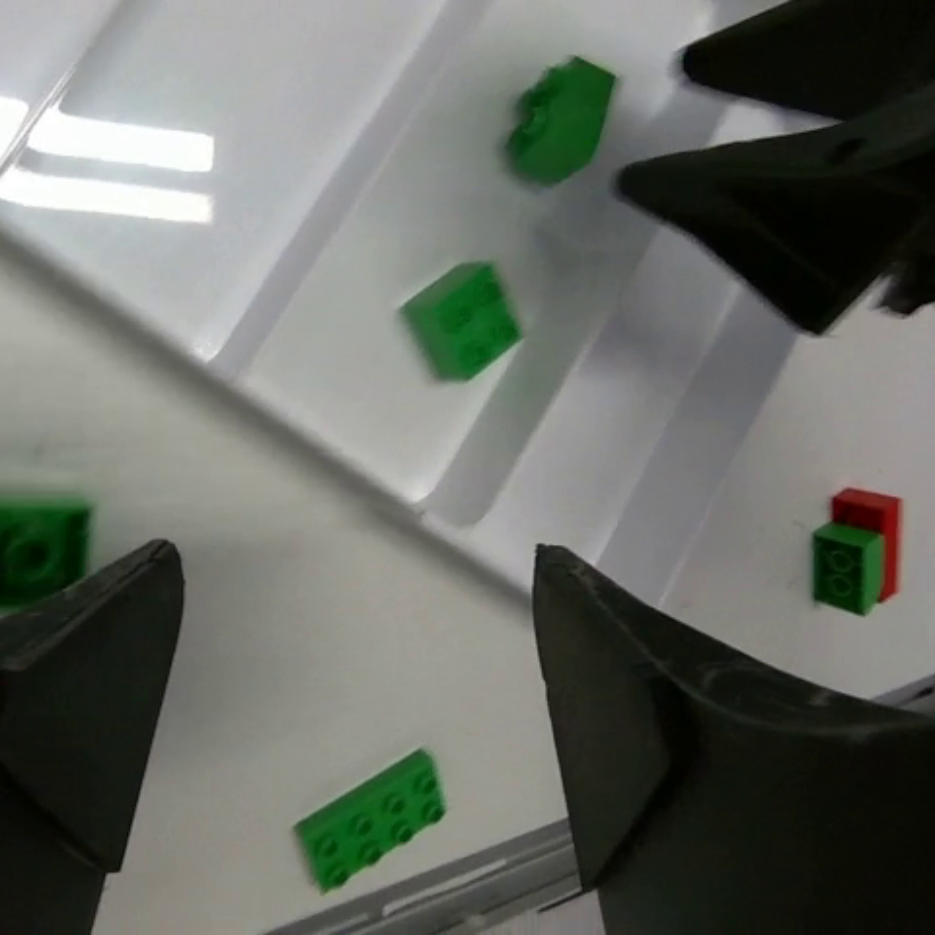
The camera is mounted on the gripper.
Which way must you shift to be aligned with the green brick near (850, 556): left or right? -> Hmm, right.
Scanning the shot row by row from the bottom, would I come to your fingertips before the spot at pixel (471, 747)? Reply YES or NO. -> NO.
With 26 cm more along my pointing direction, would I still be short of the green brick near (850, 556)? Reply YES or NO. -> NO
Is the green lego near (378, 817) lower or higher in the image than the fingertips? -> In the image, the green lego near (378, 817) appears lower than the fingertips.
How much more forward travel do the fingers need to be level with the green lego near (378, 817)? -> The green lego near (378, 817): 0.3 in.
